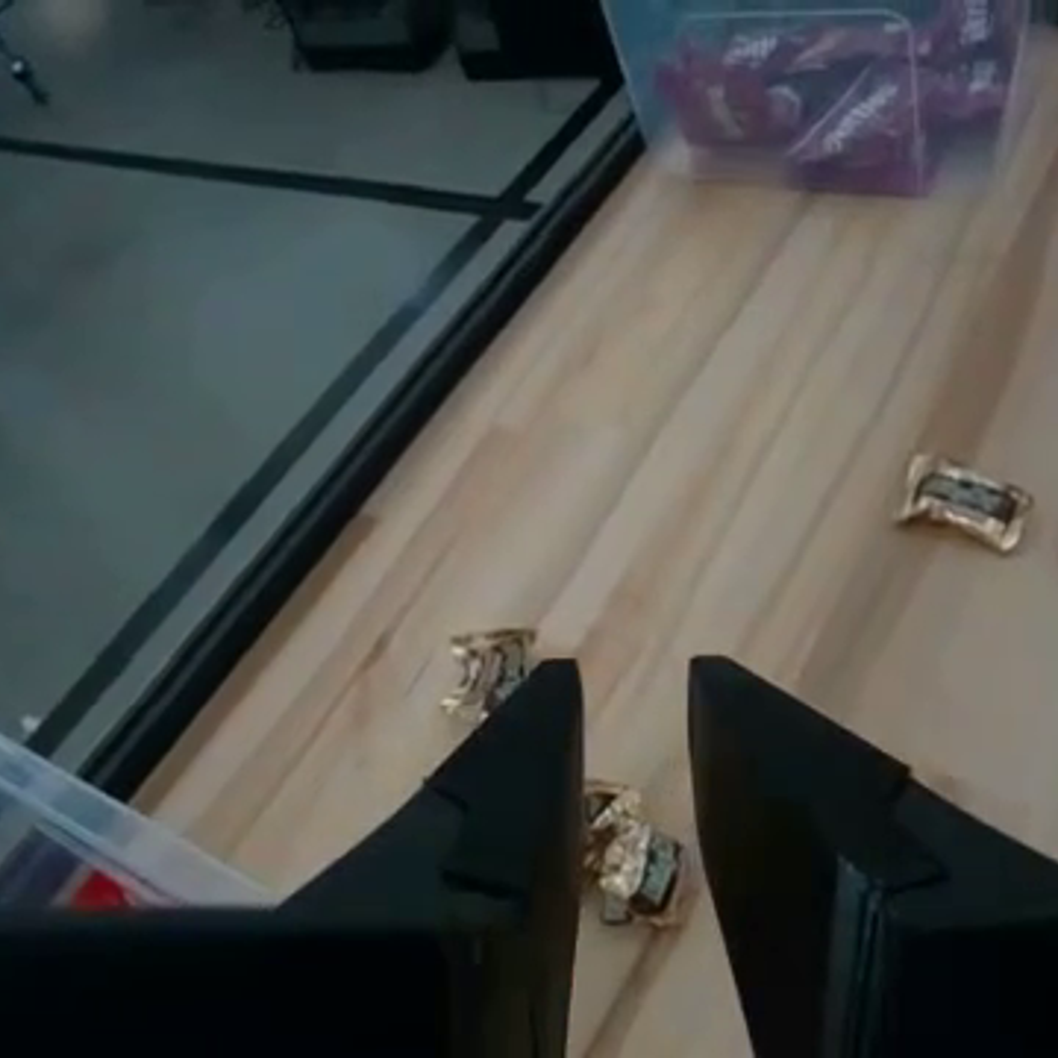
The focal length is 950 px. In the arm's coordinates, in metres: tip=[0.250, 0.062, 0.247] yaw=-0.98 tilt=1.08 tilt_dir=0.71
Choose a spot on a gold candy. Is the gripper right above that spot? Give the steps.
Gold candy: at (624, 862)
Where the gripper would land: below the image
Offset right in the image ~ -0.032 m
Offset up in the image ~ 0.078 m
Image right, in the arm's axes = (cos(yaw), sin(yaw)) = (cos(-0.98), sin(-0.98)) = (0.557, -0.830)
Image up, in the arm's axes = (-sin(yaw), cos(yaw)) = (0.830, 0.557)
Move = offset right * image right + offset up * image up = -0.032 * (0.557, -0.830) + 0.078 * (0.830, 0.557) = (0.047, 0.070) m
Target = tip + move = (0.250, 0.062) + (0.047, 0.070) = (0.297, 0.132) m
Distance to move = sqrt(0.047**2 + 0.070**2) = 0.084 m
Lined up (within 0.02 m)? 0.084 >= 0.02, so no
